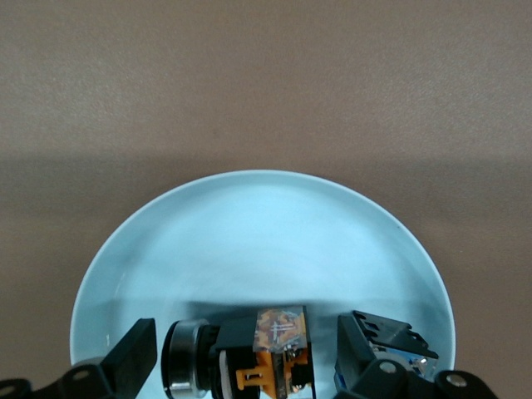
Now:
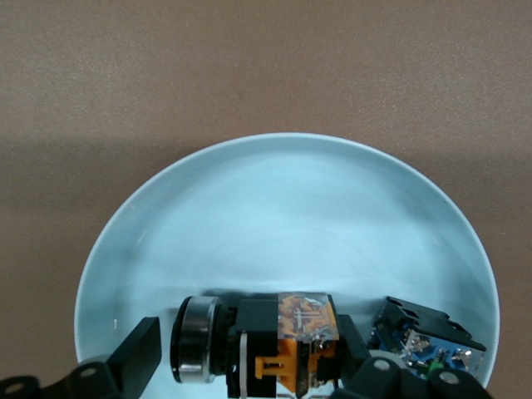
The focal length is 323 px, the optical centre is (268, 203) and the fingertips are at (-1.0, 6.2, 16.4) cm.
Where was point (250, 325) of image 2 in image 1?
[229, 342]
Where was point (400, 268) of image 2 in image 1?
[365, 284]
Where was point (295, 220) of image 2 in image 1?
[270, 244]
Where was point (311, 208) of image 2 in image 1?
[284, 232]
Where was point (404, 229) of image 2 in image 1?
[367, 249]
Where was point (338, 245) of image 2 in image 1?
[309, 265]
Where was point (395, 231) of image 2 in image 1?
[359, 251]
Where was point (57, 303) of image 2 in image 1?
[58, 310]
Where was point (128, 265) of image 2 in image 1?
[125, 278]
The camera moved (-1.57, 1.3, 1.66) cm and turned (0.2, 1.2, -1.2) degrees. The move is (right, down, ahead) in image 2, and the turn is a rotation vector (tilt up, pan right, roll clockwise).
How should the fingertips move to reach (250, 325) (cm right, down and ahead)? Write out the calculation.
Same point in image 1: (229, 342)
Lens distortion: small
Corrected for the turn = (229, 342) rotated by (-0.2, -1.2, 1.2) degrees = (219, 343)
Shift in x = 219 − 250 = -31 px
Pixels from centre = 219 − 268 = -49 px
Depth = (focal length × move right − pixels from centre × move ahead) ÷ shift = (323 × (-1.57) − (-49) × 1.66) ÷ (-31) = (-507.11 − (-81.34)) ÷ (-31) = -425.77 ÷ (-31) = 13.7 cm
Right of the camera = (x − centre x) × depth ÷ focal length = (250 − 268) × 13.7 ÷ 323 = -0.8 cm
Down from the camera = (y − centre y) × depth ÷ focal length = (325 − 203) × 13.7 ÷ 323 = 5.2 cm
Offset = (right, down, depth) − fingertips = (-0.8, 5.2, 13.7) − (-1.0, 6.2, 16.4) = (0.2, -1.0, -2.7) cm
Between the fingers? maybe
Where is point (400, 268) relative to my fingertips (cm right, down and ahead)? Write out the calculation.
Same point in image 1: (365, 284)
Lens distortion: small
Corrected for the turn = (365, 284) rotated by (-0.2, -1.2, 1.2) degrees = (356, 287)
Shift in x = 356 − 400 = -44 px
Pixels from centre = 356 − 268 = 88 px
Depth = (focal length × move right − pixels from centre × move ahead) ÷ shift = (323 × (-1.57) − 88 × 1.66) ÷ (-44) = (-507.11 − 146.08) ÷ (-44) = -653.19 ÷ (-44) = 14.8 cm
Right of the camera = (x − centre x) × depth ÷ focal length = (400 − 268) × 14.8 ÷ 323 = 6.0 cm
Down from the camera = (y − centre y) × depth ÷ focal length = (268 − 203) × 14.8 ÷ 323 = 3.0 cm
Offset = (right, down, depth) − fingertips = (6.0, 3.0, 14.8) − (-1.0, 6.2, 16.4) = (7.0, -3.2, -1.6) cm
Between the fingers? no
